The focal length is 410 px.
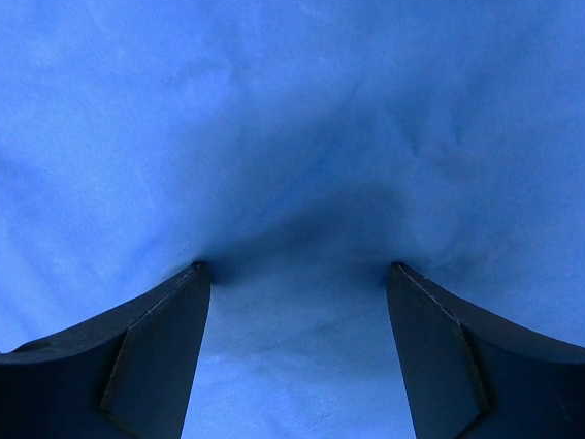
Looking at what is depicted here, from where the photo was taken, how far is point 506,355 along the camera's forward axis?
0.062 meters

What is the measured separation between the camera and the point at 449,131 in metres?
0.128

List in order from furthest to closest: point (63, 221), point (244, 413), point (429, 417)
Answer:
point (244, 413), point (63, 221), point (429, 417)

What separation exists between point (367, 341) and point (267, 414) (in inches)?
2.18

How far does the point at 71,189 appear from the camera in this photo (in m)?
0.140

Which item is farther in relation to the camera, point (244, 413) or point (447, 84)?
point (244, 413)

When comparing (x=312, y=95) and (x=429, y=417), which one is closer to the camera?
(x=429, y=417)

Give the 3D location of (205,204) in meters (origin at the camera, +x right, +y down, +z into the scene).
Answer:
(-0.030, -0.005, 0.140)

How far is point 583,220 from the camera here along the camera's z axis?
0.450 ft

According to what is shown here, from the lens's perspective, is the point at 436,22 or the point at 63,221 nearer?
the point at 436,22

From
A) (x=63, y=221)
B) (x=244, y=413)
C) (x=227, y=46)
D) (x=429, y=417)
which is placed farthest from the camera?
(x=244, y=413)

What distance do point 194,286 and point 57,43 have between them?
8.6 cm

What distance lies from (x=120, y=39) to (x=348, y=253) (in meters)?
0.101

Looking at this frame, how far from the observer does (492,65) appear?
0.121 meters

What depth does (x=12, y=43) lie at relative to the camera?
0.123m

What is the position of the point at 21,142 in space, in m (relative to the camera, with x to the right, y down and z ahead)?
(-0.090, -0.026, 0.134)

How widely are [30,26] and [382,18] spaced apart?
0.106 m

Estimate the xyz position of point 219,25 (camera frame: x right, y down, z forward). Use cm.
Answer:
(-2.2, -5.8, 12.0)

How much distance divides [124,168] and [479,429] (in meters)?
0.123

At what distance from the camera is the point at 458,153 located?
0.131 metres

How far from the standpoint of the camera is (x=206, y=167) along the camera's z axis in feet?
0.444

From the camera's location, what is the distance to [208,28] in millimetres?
120

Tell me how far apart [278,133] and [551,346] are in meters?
0.093
